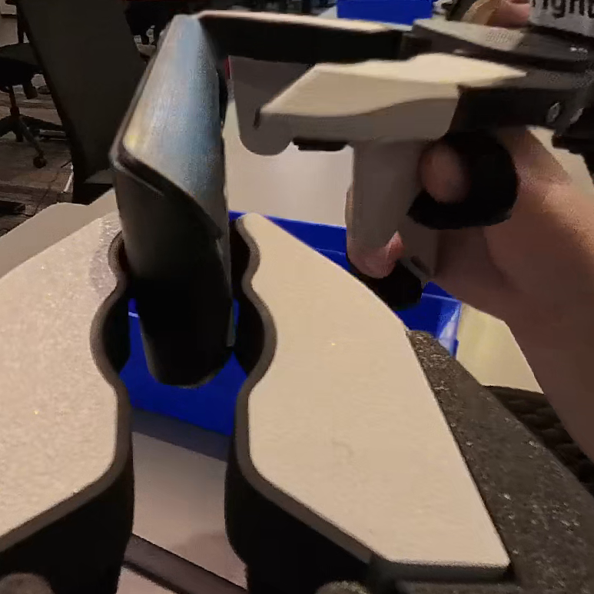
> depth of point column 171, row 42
About 15 centimetres
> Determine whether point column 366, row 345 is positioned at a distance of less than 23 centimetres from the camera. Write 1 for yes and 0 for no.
1
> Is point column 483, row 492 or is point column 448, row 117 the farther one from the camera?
Point column 448, row 117
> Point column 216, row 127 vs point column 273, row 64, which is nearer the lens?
Point column 216, row 127
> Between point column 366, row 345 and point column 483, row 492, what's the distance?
About 3 centimetres
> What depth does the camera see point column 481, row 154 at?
About 20 centimetres
